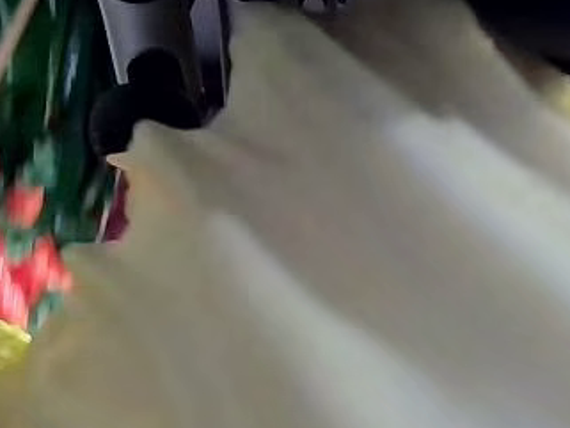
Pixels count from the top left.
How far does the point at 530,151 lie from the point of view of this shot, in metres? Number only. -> 0.065
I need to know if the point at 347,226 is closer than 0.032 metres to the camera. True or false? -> False.
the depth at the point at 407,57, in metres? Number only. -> 0.073
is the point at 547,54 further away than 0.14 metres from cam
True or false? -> False.
